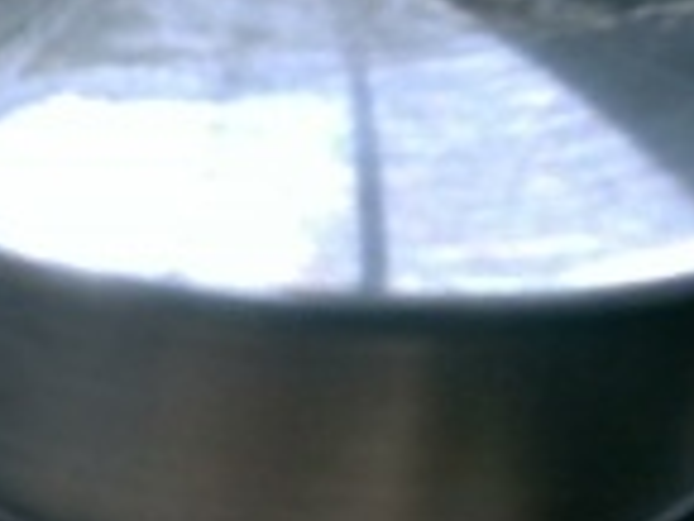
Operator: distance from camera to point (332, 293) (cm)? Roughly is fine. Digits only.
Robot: 4
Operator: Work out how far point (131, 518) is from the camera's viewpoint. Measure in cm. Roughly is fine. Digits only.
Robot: 5
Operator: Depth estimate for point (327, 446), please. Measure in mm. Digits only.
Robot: 47
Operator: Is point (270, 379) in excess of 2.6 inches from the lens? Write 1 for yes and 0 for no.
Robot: 0
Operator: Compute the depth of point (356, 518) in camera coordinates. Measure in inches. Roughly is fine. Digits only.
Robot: 2
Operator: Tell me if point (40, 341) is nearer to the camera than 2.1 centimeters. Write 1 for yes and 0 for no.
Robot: 0
